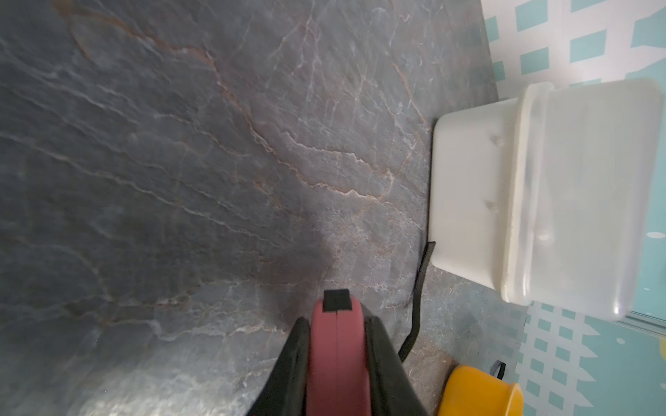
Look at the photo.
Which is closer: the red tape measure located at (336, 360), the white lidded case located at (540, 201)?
the red tape measure
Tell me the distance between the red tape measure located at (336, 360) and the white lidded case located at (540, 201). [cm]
approx. 16.8 cm
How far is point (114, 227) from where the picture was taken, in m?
approx. 0.078 m
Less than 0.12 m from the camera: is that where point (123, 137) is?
yep
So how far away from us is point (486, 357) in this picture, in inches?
approx. 17.1 in
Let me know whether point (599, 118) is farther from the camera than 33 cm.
nope
